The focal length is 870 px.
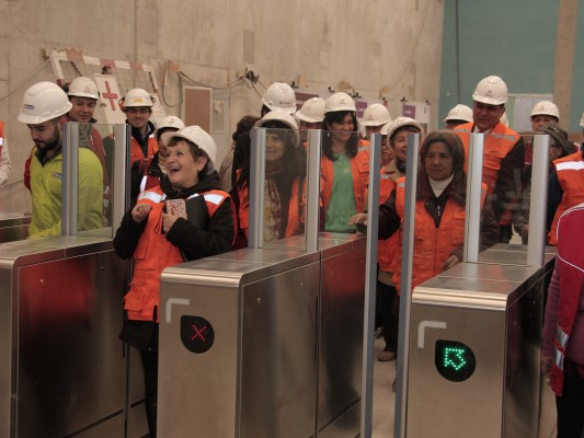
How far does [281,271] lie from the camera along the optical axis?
131 inches

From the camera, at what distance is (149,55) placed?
8777 millimetres

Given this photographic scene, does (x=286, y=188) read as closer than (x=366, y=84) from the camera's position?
Yes

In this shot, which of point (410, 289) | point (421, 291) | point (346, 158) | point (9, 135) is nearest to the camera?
point (421, 291)

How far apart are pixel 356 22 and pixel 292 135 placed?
10230mm

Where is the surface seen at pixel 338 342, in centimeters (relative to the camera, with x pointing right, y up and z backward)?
(21, -57, -401)

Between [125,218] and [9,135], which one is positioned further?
[9,135]

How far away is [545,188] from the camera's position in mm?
3346

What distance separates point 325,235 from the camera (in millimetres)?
4069

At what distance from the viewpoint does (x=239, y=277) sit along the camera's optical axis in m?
2.95

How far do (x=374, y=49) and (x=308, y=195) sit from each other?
11.0 m

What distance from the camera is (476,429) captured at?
8.67 ft

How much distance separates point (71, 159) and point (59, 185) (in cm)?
18

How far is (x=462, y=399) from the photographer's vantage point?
8.68 feet

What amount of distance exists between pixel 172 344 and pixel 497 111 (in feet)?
11.4

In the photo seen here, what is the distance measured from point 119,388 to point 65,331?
1.75 feet

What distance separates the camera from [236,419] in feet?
9.80

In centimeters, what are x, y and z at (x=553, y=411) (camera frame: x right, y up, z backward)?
(120, -88, -400)

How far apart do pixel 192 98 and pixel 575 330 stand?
23.4 feet

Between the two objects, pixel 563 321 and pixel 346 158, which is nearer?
pixel 563 321

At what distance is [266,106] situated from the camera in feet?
20.4

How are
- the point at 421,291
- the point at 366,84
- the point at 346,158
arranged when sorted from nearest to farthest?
1. the point at 421,291
2. the point at 346,158
3. the point at 366,84

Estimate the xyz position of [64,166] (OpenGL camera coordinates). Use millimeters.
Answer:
(-1041, 238, -3950)
